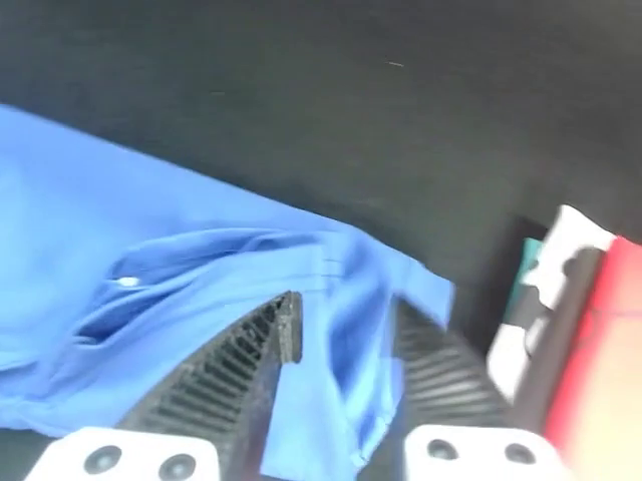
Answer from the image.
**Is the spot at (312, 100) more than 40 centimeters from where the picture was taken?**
No.

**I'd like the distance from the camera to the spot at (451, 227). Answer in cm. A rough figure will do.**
23

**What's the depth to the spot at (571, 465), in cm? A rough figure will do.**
16

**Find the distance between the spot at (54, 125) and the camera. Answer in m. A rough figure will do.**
0.21

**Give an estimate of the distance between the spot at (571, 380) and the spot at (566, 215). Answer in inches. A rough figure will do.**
3

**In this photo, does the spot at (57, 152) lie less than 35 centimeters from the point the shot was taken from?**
Yes.

